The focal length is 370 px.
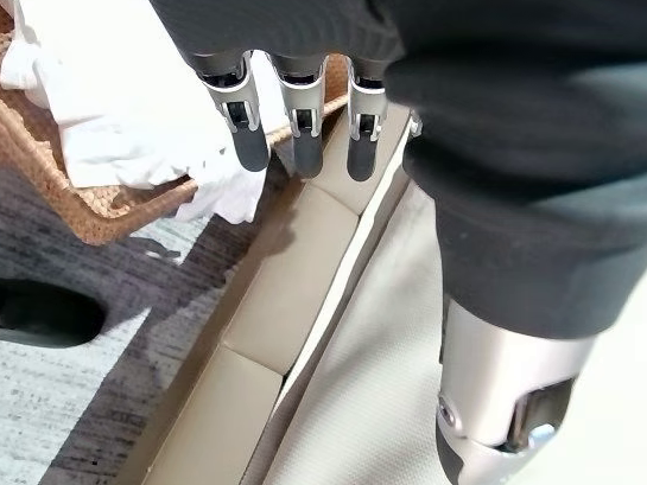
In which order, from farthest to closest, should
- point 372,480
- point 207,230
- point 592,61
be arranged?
point 207,230 → point 372,480 → point 592,61

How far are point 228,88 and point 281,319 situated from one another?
0.918ft

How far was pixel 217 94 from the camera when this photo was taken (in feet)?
0.446

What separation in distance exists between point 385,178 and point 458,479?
41.4 cm

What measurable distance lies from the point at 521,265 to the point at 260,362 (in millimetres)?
337

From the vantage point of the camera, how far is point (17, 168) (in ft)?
1.498

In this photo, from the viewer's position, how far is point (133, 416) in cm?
49.3

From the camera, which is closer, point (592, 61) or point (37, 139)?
point (592, 61)

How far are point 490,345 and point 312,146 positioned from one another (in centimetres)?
12.9

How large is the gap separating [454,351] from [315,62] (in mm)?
110

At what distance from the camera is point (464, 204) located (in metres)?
0.059

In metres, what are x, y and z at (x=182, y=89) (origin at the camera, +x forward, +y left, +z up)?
(0.368, 0.136, 0.148)

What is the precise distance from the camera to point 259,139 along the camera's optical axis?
0.161m

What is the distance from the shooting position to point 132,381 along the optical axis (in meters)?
0.497

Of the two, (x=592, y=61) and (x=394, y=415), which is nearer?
(x=592, y=61)

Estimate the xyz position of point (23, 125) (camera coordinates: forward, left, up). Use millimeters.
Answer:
(313, 245, 96)

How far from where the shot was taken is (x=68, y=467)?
44.8 cm

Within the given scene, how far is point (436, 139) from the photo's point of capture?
2.42 inches

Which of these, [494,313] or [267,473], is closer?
[494,313]

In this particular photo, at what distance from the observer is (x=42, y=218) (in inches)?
18.37

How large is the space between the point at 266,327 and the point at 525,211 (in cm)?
34.3

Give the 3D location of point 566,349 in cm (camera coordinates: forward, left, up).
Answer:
(6.3, -4.1, -1.8)

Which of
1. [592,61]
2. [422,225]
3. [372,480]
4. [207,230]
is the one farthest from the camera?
[207,230]
